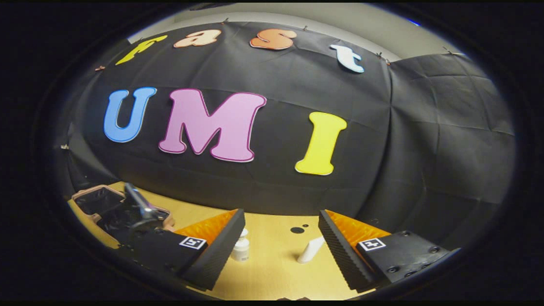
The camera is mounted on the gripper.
The distance from the camera to the surface at (335,252) is 3.0 in.
The pump bottle located at (241,249) and the tube located at (311,249) sit about 7.1 in from each other.
The range from the camera to the surface at (290,54) is 16.5 in.
The z-distance from the camera to the tube located at (311,249) is 11.5 in.
